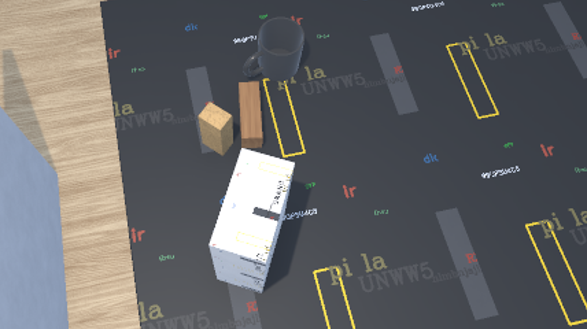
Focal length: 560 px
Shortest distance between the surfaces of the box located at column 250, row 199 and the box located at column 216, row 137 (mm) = 89
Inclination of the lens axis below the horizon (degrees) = 68
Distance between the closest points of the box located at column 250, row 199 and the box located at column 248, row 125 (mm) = 97
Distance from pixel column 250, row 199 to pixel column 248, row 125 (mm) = 265
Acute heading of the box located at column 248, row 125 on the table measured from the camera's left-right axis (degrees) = 85
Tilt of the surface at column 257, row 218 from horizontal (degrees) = 0
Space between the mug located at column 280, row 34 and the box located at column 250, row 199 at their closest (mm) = 224
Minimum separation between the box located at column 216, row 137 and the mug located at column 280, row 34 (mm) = 107
